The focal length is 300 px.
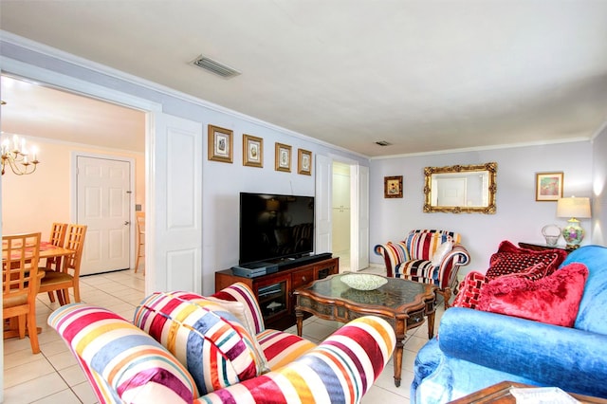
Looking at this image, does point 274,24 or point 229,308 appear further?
point 274,24

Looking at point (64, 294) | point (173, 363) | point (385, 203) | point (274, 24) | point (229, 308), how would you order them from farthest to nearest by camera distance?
point (385, 203)
point (64, 294)
point (274, 24)
point (229, 308)
point (173, 363)

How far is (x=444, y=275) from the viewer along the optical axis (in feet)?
11.8

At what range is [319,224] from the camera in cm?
454

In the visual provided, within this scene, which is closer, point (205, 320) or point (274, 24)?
point (205, 320)

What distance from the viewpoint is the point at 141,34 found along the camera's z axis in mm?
1805

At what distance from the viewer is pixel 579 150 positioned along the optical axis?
13.8ft

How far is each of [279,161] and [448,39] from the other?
7.93 feet

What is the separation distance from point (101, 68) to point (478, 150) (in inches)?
203

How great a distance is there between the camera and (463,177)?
5.04 meters

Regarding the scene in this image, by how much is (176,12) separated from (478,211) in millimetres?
4946

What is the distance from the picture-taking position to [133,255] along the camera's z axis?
5.72m

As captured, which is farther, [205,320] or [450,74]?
[450,74]

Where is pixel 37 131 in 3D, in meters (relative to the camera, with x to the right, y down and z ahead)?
(-3.86, -1.03, 4.36)

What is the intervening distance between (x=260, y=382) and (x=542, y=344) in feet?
3.52

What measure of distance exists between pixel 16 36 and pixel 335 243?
614 centimetres

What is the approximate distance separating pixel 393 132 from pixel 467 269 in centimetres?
273

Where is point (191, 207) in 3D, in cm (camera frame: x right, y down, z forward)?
(-107, 5, 285)

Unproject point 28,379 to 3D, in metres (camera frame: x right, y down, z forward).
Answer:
(-1.94, 1.25, 2.12)

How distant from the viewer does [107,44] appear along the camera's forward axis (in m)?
1.92

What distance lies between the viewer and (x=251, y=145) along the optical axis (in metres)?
3.51

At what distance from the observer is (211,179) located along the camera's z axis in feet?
10.1

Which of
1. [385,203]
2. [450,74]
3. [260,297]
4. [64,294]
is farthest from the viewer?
[385,203]
